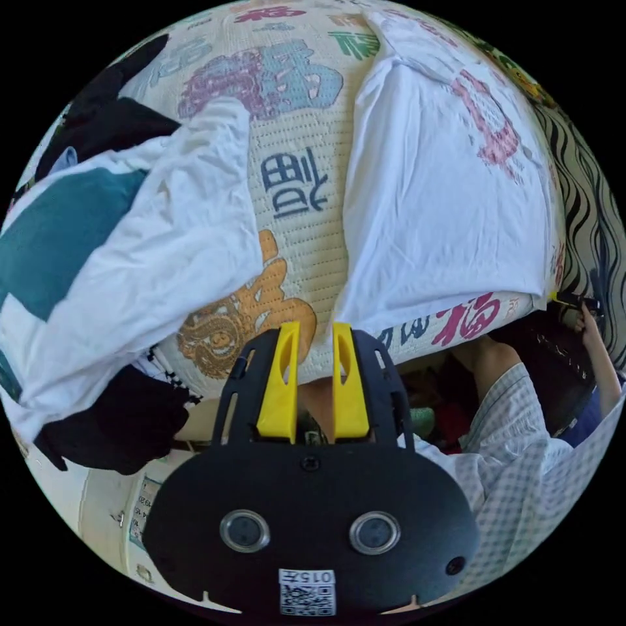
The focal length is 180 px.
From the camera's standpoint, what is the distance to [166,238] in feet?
0.334

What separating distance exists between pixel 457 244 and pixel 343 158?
0.548ft

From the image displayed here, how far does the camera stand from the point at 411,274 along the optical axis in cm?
18.6

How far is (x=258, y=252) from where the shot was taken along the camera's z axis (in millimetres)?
154

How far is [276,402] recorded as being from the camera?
70mm

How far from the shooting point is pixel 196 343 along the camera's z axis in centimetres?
19.6

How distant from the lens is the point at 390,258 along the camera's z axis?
0.176m

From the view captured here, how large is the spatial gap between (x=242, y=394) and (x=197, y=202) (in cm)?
14.3

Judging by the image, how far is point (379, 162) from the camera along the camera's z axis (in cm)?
13.0

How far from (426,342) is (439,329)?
27 mm

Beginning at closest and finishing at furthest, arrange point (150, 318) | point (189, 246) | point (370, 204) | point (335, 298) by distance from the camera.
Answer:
1. point (150, 318)
2. point (189, 246)
3. point (370, 204)
4. point (335, 298)

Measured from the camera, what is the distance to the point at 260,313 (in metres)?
0.193

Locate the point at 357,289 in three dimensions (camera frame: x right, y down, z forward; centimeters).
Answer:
(4.5, -3.2, 18.9)

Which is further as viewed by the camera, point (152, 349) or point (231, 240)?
point (152, 349)

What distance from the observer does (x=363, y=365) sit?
0.282ft

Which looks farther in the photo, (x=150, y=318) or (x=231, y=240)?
(x=231, y=240)

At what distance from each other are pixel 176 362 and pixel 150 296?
149 mm

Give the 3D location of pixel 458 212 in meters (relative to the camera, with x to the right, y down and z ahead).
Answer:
(0.173, -0.129, 0.156)

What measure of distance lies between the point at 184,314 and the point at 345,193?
17.1 centimetres

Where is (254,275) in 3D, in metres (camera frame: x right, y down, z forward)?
(-0.055, -0.041, 0.162)

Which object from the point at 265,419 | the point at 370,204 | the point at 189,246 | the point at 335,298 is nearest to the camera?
the point at 265,419

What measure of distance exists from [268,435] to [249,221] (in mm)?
158

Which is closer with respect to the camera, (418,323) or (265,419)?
(265,419)
